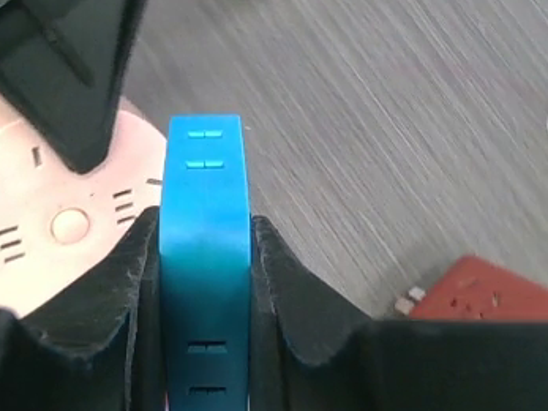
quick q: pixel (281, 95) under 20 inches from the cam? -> Yes
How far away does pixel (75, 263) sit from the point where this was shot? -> Approximately 23.7 centimetres
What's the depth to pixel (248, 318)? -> Approximately 11.4 centimetres
